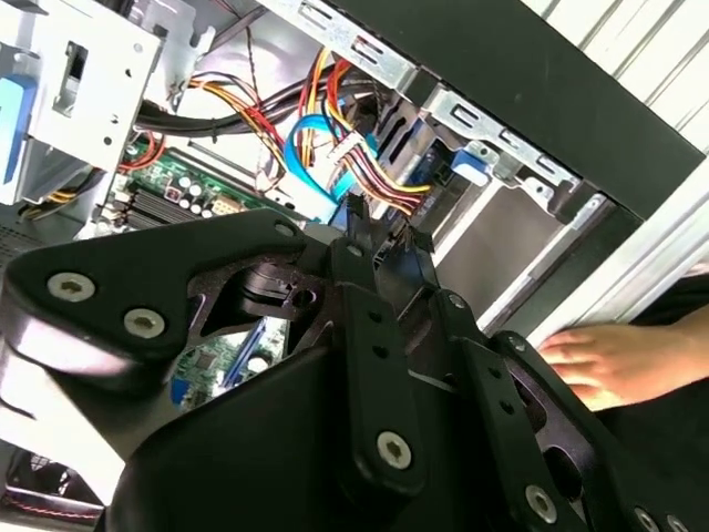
What is the Euclidean distance between the spot at (x=295, y=401) and the spot at (x=482, y=203)? Answer in m.
=> about 0.169 metres
distance from camera to the spot at (x=638, y=304)? Answer in m.
=> about 0.467 metres
Tell me how far into the scene the spot at (x=482, y=203) sits, measured from the camera. Answer in m.
=> about 0.216 metres
depth of the spot at (x=295, y=401)
Answer in m.
=> about 0.073 metres
Guess how far the spot at (x=437, y=440) is from the lens. Answer in m.
=> about 0.079 metres
What's the distance to the spot at (x=283, y=98) from the camera position? Answer in m.
=> about 0.272 metres
